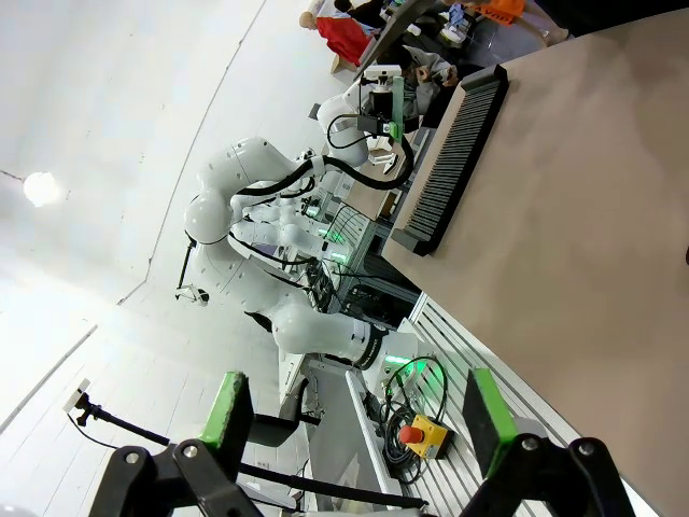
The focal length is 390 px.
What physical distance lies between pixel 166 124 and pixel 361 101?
4660 millimetres

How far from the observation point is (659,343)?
0.288 meters

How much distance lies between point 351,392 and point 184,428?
2419 mm

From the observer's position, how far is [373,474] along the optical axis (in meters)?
0.860

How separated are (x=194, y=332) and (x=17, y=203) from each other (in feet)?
11.137

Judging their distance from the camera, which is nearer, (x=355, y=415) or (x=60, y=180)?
(x=355, y=415)

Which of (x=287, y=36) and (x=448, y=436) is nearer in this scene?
(x=448, y=436)

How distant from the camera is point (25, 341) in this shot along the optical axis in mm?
2564

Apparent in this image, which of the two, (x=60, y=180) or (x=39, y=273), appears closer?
(x=39, y=273)

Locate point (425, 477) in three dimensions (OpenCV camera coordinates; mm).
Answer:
(178, 469, 763)

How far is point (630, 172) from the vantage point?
1.271 feet

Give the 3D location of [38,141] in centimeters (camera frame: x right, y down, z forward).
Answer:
(-431.1, -175.5, 399.9)

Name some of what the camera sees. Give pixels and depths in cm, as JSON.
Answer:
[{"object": "rack", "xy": [452, 150], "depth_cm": 88.8}]

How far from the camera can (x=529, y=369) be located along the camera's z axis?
45.5 centimetres

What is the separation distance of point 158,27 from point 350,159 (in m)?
4.994

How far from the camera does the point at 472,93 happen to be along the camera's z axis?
34.99 inches

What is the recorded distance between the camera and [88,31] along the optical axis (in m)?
3.761

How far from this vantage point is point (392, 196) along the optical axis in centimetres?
197.5
